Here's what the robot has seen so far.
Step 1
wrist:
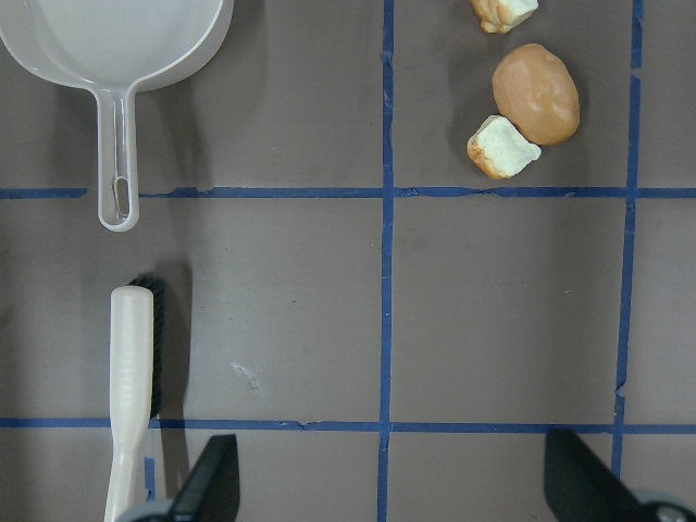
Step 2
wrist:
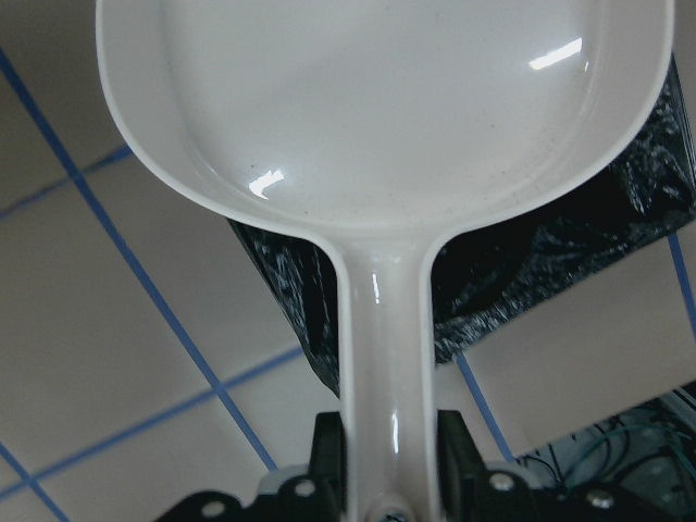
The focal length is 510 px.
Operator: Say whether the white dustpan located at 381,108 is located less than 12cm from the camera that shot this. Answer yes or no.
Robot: No.
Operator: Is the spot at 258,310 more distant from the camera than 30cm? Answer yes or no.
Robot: Yes.
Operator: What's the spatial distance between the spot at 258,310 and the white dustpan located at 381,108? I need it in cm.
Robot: 29.0cm.
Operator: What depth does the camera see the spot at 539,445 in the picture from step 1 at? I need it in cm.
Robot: 51.4cm.
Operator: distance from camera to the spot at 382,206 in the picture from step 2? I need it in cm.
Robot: 22.3cm.
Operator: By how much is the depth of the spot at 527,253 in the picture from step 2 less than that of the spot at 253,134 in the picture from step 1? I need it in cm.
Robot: 14.2cm.
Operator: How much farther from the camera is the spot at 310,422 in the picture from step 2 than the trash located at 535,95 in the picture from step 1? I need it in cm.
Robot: 7.1cm.
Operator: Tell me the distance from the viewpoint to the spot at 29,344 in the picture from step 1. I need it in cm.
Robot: 52.2cm.
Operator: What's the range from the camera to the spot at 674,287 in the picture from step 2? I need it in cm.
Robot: 49.5cm.
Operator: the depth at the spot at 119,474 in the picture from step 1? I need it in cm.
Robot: 46.4cm.
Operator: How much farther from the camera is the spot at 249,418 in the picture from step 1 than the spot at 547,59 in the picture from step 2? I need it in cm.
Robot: 30.2cm.
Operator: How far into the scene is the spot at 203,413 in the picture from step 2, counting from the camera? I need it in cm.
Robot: 50.0cm.
